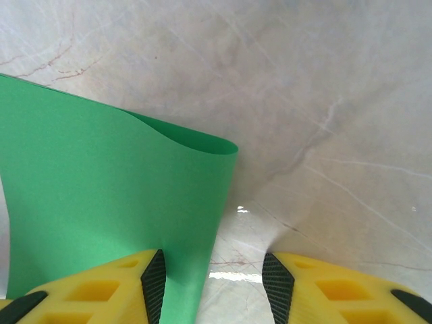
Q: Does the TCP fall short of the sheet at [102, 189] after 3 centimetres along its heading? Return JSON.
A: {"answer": false}
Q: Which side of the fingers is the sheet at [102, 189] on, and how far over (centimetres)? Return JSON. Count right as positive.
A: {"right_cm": -4}
